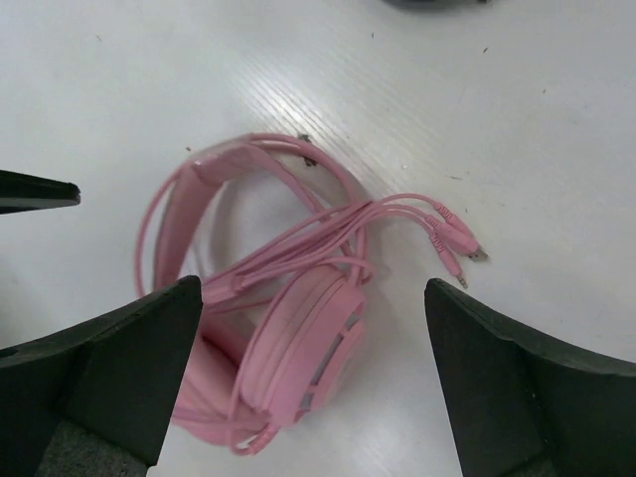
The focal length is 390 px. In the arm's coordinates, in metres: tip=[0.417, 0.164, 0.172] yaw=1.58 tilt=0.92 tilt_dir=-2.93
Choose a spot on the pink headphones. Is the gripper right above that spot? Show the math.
Pink headphones: pixel (245, 390)
Going straight down, the gripper lands at: (362, 268)
Error right in the image ~ -0.059 m
Error up in the image ~ -0.067 m
Image right, in the arm's axes = (cos(yaw), sin(yaw)) = (cos(1.58), sin(1.58)) = (-0.009, 1.000)
Image up, in the arm's axes = (-sin(yaw), cos(yaw)) = (-1.000, -0.009)
Move = error right * image right + error up * image up = -0.059 * (-0.009, 1.000) + (-0.067) * (-1.000, -0.009) = (0.068, -0.058) m
New position = tip + move = (0.417, 0.164) + (0.068, -0.058) = (0.485, 0.106) m
Distance to move = sqrt(0.068**2 + (-0.058)**2) = 0.089 m
Lined up (within 0.02 m)? 0.089 >= 0.02, so no
